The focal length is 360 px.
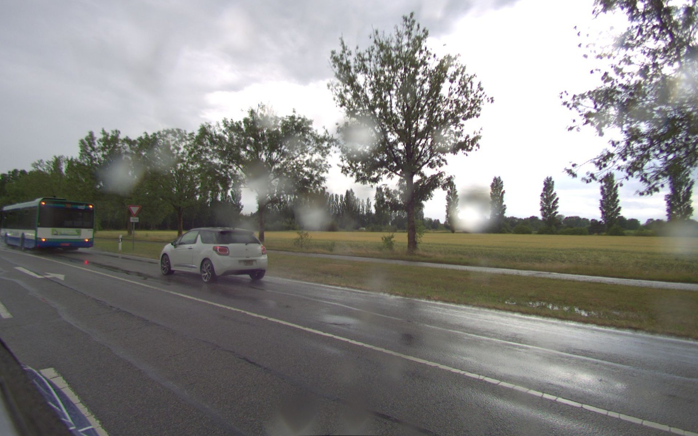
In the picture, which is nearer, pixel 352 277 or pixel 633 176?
pixel 352 277

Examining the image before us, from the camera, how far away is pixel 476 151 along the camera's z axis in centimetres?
1920

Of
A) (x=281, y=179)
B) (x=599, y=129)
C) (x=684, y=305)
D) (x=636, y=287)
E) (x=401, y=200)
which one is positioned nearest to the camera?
(x=684, y=305)

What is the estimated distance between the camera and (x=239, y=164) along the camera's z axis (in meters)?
25.0

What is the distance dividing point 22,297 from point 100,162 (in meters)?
46.0

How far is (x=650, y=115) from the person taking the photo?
11090 millimetres

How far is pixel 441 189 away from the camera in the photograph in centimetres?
1965

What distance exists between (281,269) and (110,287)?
4.01 metres

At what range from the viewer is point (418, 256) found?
1906 centimetres

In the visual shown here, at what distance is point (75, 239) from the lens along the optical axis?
61.3 ft

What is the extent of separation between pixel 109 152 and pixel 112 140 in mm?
2224

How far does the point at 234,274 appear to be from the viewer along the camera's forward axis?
27.9 ft

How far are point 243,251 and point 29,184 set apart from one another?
77.6 meters

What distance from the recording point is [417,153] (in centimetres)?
1843

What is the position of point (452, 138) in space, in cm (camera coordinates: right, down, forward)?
(546, -380, 1821)

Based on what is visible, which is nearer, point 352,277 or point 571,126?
point 352,277

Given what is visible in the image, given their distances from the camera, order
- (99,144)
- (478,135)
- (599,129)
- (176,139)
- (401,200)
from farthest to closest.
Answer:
(99,144), (176,139), (401,200), (478,135), (599,129)

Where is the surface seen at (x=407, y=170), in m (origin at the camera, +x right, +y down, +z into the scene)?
(3.11, -2.18, 17.64)

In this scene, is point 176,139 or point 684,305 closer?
point 684,305

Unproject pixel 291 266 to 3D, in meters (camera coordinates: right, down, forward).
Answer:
(-1.34, 1.25, 9.30)

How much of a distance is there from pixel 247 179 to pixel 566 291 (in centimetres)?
2393

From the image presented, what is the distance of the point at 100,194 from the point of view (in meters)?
46.0

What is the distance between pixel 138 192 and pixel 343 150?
28.9m
